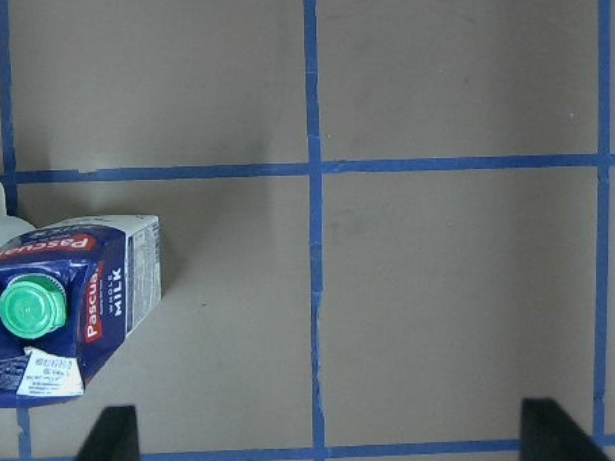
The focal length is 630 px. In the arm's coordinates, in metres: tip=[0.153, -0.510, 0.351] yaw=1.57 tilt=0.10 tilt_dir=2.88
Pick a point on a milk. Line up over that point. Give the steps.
Milk: at (61, 304)
Going straight down, the gripper lands at: (284, 254)
Gap right in the image ≈ -0.117 m
Gap up in the image ≈ 0.000 m
Image right, in the arm's axes = (cos(yaw), sin(yaw)) = (cos(1.57), sin(1.57)) = (0.001, 1.000)
Image up, in the arm's axes = (-sin(yaw), cos(yaw)) = (-1.000, 0.001)
Move = gap right × image right + gap up × image up = -0.117 × (0.001, 1.000) + 0.000 × (-1.000, 0.001) = (0.000, -0.117) m
New position = tip + move = (0.153, -0.510) + (0.000, -0.117) = (0.153, -0.627) m
Length of the move = √(0.000² + (-0.117)²) = 0.117 m
Lined up to begin with (within 0.02 m)? 0.117 ≥ 0.02, so no
